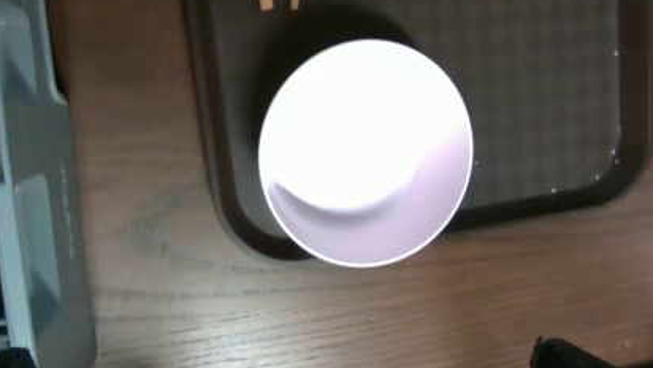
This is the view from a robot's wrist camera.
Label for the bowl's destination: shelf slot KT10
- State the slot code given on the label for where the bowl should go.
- The bowl should go to slot KT10.
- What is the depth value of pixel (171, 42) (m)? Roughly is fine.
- ~0.28 metres
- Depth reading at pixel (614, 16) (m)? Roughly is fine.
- ~0.36 metres
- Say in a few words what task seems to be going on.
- Possibly handling tableware on a tray.
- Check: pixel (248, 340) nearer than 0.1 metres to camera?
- no
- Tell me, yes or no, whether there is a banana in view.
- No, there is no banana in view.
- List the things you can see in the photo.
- A white bowl, a dark tray, two light wooden tips at the top edge, a grey plastic object on the left and black gripper parts at the bottom edge, all over a wood-grain surface.
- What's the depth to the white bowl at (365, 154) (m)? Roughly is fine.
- ~0.32 metres
